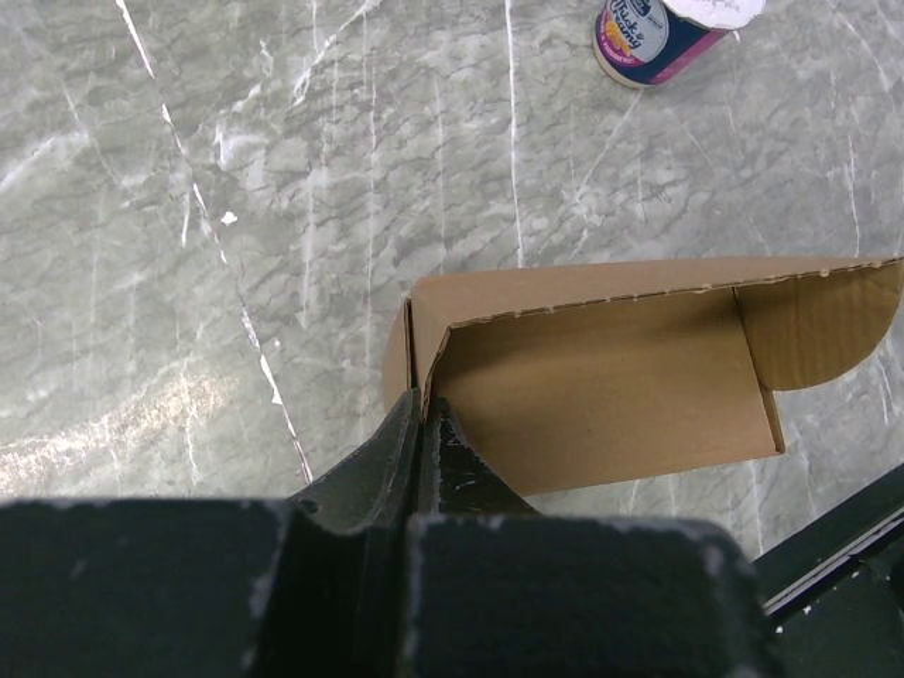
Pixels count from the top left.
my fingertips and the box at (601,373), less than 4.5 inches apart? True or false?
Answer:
true
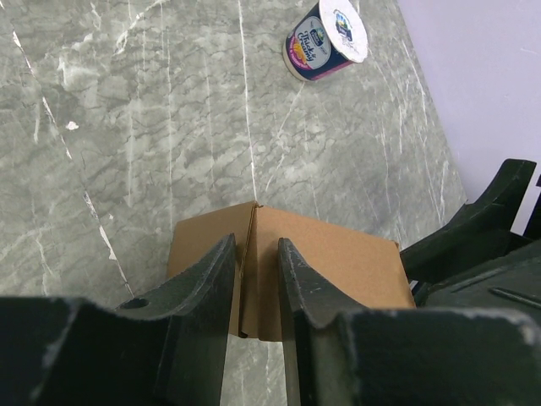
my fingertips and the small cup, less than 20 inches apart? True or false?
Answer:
true
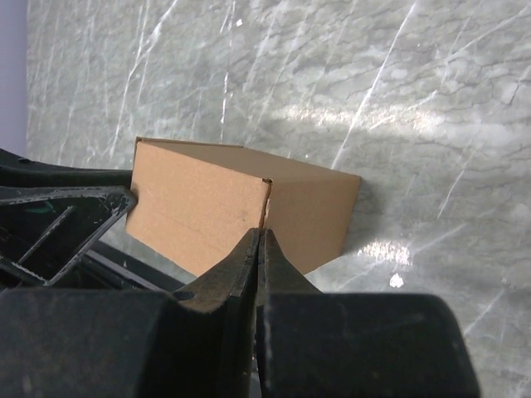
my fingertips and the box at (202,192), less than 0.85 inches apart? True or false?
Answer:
false
